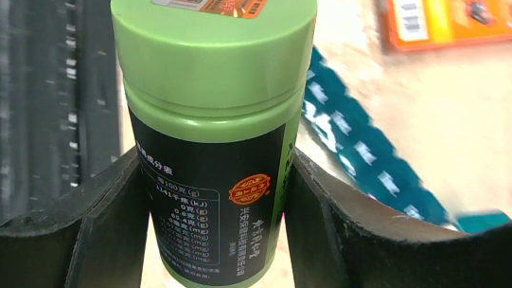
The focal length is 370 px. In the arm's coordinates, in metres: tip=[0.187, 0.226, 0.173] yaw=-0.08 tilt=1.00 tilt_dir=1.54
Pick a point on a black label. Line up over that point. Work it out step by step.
Black label: pixel (210, 190)
Where the gripper would land: (217, 151)
Offset right in the picture ≈ 0.003 m
Offset up in the picture ≈ -0.011 m
Picture right, in the arm's axes = (cos(yaw), sin(yaw)) = (cos(-0.08), sin(-0.08)) = (0.997, -0.080)
Picture up, in the arm's axes = (-sin(yaw), cos(yaw)) = (0.080, 0.997)
Move = offset right · picture right + offset up · picture up = 0.003 · (0.997, -0.080) + (-0.011) · (0.080, 0.997) = (0.002, -0.011) m
Goal = tip + move = (0.187, 0.226) + (0.002, -0.011) = (0.189, 0.215) m
Distance to move = √(0.002² + (-0.011)²) = 0.011 m
Already lined up (within 0.02 m)? 0.011 < 0.02, so yes
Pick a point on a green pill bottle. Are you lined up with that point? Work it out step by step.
Green pill bottle: pixel (215, 35)
Where the gripper would land: (217, 151)
Offset right in the picture ≈ 0.006 m
Offset up in the picture ≈ 0.022 m
Picture right, in the arm's axes = (cos(yaw), sin(yaw)) = (cos(-0.08), sin(-0.08)) = (0.997, -0.080)
Picture up, in the arm's axes = (-sin(yaw), cos(yaw)) = (0.080, 0.997)
Move = offset right · picture right + offset up · picture up = 0.006 · (0.997, -0.080) + 0.022 · (0.080, 0.997) = (0.008, 0.021) m
Goal = tip + move = (0.187, 0.226) + (0.008, 0.021) = (0.195, 0.247) m
Distance to move = √(0.008² + 0.021²) = 0.022 m
Lined up (within 0.02 m)? 0.022 ≥ 0.02, so no
